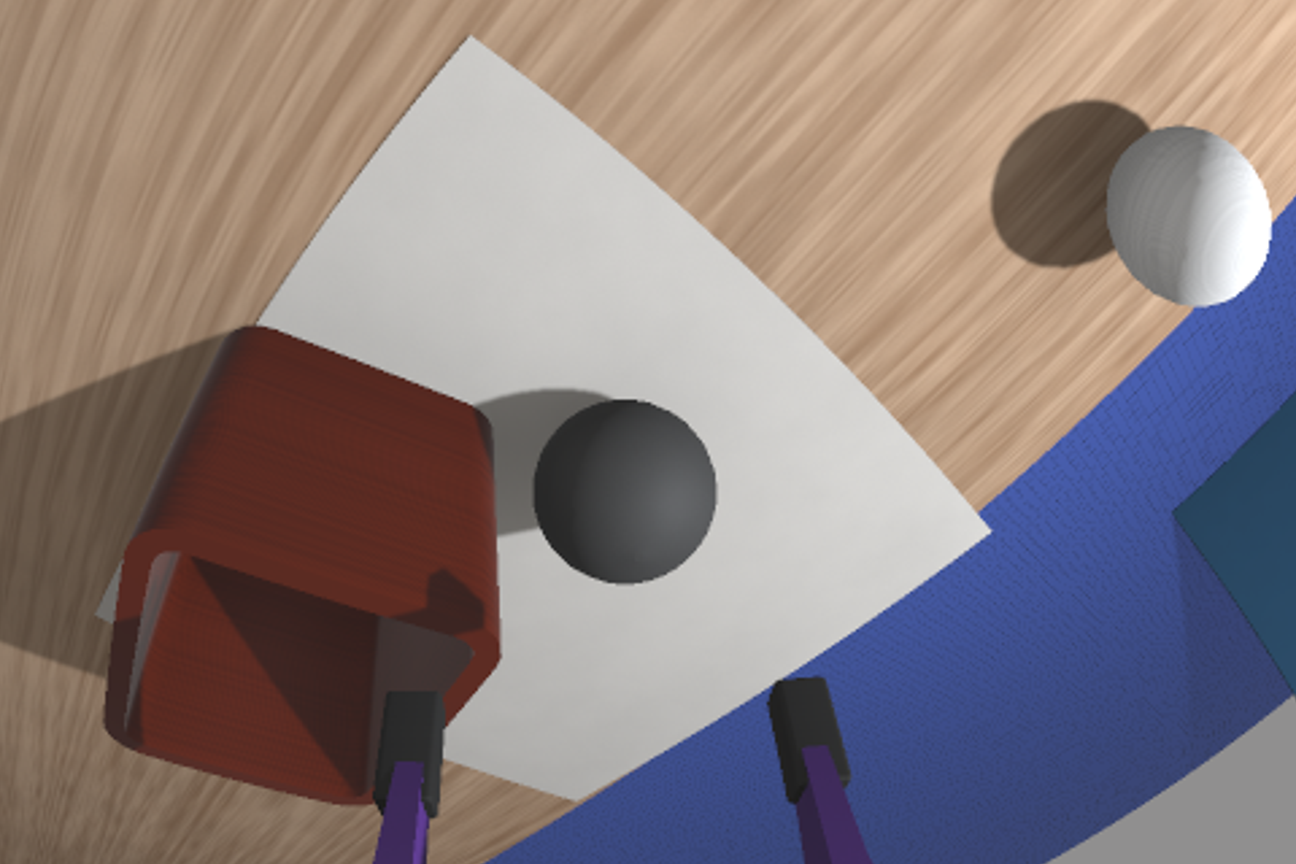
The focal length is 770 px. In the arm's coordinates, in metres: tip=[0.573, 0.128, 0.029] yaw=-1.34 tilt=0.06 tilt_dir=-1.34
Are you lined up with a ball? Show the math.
Ball: pixel (625, 492)
Going straight down, the gripper lands at: (553, 343)
Error right in the picture ≈ 0.015 m
Error up in the picture ≈ -0.019 m
Picture right, in the arm's axes = (cos(yaw), sin(yaw)) = (cos(-1.34), sin(-1.34)) = (0.229, -0.973)
Picture up, in the arm's axes = (-sin(yaw), cos(yaw)) = (0.973, 0.229)
Move = error right × picture right + error up × picture up = 0.015 × (0.229, -0.973) + (-0.019) × (0.973, 0.229) = (-0.015, -0.019) m
New position = tip + move = (0.573, 0.128) + (-0.015, -0.019) = (0.558, 0.109) m
Length of the move = √((-0.015)² + (-0.019)²) = 0.024 m
Lined up (within 0.02 m)? 0.024 ≥ 0.02, so no
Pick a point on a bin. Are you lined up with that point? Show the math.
Bin: pixel (322, 519)
Going straight down, the gripper lands at: (553, 343)
Error right in the picture ≈ -0.061 m
Error up in the picture ≈ -0.001 m
Picture right, in the arm's axes = (cos(yaw), sin(yaw)) = (cos(-1.34), sin(-1.34)) = (0.229, -0.973)
Picture up, in the arm's axes = (-sin(yaw), cos(yaw)) = (0.973, 0.229)
Move = error right × picture right + error up × picture up = -0.061 × (0.229, -0.973) + (-0.001) × (0.973, 0.229) = (-0.015, 0.059) m
New position = tip + move = (0.573, 0.128) + (-0.015, 0.059) = (0.558, 0.187) m
Length of the move = √((-0.015)² + 0.059²) = 0.061 m
Lined up (within 0.02 m)? 0.061 ≥ 0.02, so no
